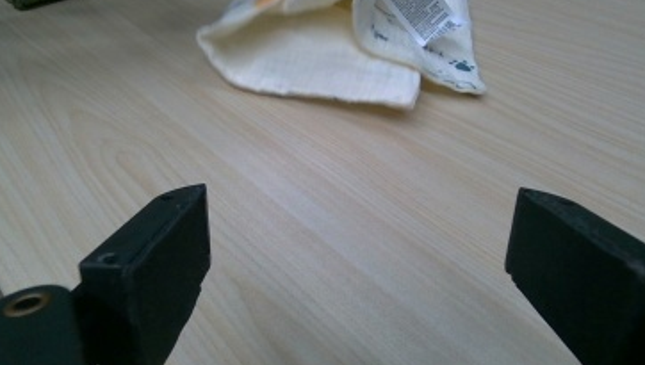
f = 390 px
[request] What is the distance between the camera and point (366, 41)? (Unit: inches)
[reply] It's about 9.3 in away.
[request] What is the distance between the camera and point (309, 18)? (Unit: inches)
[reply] It's about 9.6 in away.
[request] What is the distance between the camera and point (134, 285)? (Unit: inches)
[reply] It's about 2.5 in away.
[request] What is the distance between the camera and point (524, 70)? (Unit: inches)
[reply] It's about 10.5 in away.
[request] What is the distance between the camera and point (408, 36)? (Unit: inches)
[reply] It's about 9.7 in away.
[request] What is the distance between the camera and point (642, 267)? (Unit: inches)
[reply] It's about 2.4 in away.
